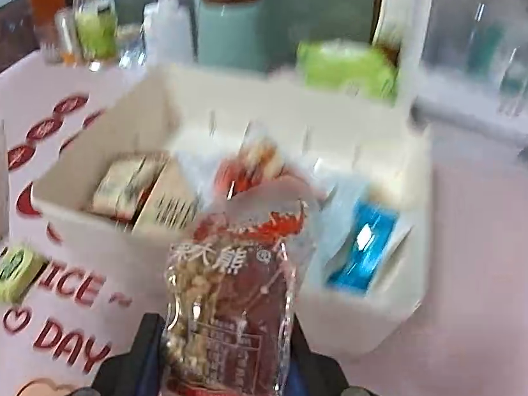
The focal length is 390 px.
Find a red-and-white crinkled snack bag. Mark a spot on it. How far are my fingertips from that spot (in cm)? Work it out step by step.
Where the fingertips would meet: pixel (221, 329), depth ≈ 12.9 cm
Red-and-white crinkled snack bag: pixel (236, 273), depth ≈ 10.3 cm
Forward = object depth - fingertip depth = 10.3 - 12.9 = -2.6 cm
Right of the fingertips ≈ 0.4 cm
Down from the fingertips ≈ -2.3 cm
Distance = √(forward² + right² + down²) = √((-2.6)² + 0.4² + (-2.3)²) = 3.5 cm
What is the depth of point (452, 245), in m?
0.340
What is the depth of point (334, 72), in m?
0.469
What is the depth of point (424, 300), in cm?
30.5
